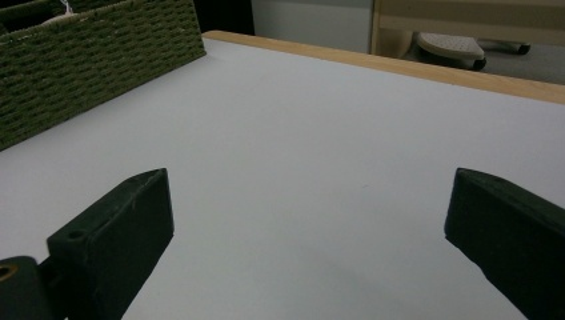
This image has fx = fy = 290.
Does this frame include the basket?
Answer:
yep
